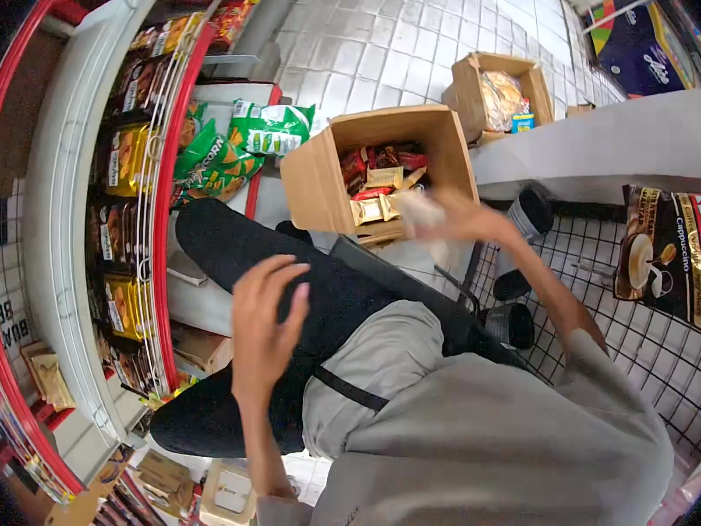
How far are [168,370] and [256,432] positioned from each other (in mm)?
365

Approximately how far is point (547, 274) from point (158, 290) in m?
0.700

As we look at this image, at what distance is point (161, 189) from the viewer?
421mm

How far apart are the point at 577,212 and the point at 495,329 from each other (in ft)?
1.219

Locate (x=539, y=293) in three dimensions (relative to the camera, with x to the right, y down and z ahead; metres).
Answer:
(0.281, 0.046, 0.327)

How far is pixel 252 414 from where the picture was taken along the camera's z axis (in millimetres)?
302

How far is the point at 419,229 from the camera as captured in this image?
0.424m

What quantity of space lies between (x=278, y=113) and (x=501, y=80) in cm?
77.3

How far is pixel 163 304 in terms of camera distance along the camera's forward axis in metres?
0.483

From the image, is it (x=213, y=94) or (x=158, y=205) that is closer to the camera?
(x=158, y=205)

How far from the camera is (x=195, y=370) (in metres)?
0.771

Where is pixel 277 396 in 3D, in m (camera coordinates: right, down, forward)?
(-0.152, 0.278, 0.498)

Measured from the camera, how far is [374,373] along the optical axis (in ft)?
1.327

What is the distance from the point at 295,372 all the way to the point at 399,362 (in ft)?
0.719

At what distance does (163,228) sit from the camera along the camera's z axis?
448mm

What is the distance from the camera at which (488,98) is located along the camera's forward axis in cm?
68.2

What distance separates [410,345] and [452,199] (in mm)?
241

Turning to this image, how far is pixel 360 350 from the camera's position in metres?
0.434

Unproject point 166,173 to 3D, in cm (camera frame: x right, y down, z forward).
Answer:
(-36.4, -17.5, 42.0)
